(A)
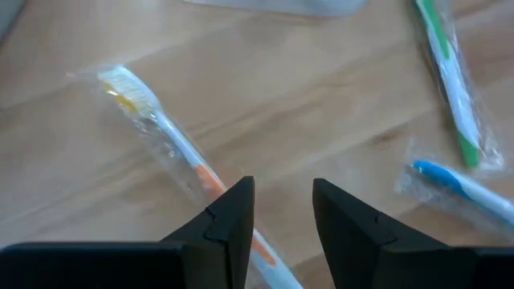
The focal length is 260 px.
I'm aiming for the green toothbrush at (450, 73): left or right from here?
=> right
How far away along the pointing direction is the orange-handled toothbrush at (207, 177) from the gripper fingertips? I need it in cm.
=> 2.4 centimetres
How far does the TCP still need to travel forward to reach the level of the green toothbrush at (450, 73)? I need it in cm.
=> 5.3 centimetres
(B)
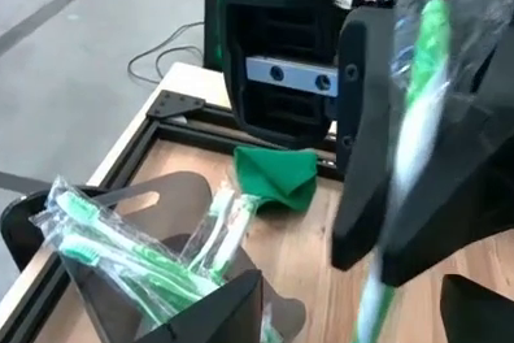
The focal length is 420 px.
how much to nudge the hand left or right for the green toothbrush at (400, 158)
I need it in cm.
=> right by 0.8 centimetres
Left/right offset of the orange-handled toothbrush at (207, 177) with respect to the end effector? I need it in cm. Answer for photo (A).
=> left by 3.6 centimetres
